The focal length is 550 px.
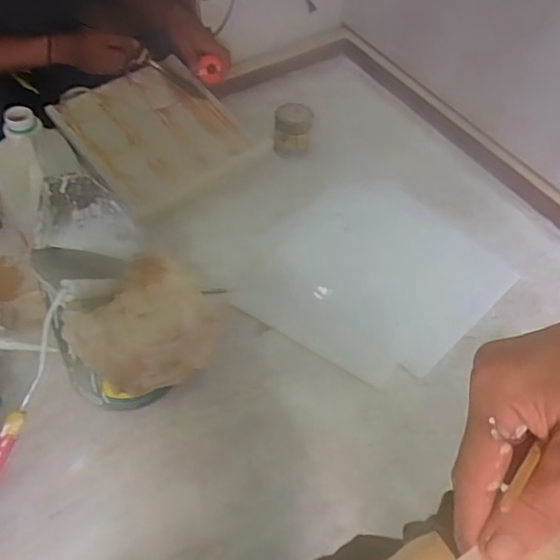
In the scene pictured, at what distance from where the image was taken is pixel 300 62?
3.878ft

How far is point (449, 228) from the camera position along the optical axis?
996mm

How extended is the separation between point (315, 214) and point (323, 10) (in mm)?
472

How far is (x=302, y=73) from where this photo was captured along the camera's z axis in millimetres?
1180

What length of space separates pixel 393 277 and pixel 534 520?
28.84 inches

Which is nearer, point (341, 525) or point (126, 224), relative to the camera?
point (126, 224)

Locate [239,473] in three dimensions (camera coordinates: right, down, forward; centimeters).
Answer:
(-5.4, 25.4, 72.6)

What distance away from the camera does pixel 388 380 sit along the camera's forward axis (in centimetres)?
81.8

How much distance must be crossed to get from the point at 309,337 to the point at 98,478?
0.356 m

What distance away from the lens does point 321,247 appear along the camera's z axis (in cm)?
96.1

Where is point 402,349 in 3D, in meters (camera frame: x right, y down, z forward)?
(0.190, 0.108, 0.859)

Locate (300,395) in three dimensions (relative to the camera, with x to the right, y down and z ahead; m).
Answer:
(0.030, 0.166, 0.793)

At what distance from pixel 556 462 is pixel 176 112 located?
0.957 m

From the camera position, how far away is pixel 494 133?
1.030m

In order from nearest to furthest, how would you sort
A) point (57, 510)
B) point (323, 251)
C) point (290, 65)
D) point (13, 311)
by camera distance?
point (57, 510), point (13, 311), point (323, 251), point (290, 65)

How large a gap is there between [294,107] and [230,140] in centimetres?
13.3

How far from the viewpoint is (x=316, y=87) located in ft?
3.918

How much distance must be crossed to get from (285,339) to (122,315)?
293mm

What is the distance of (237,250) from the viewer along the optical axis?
93.6 centimetres

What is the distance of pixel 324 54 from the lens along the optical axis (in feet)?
3.927

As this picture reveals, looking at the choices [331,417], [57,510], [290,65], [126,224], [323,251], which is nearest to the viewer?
[126,224]

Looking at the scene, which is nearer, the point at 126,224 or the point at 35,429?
the point at 126,224

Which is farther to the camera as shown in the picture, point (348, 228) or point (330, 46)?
point (330, 46)
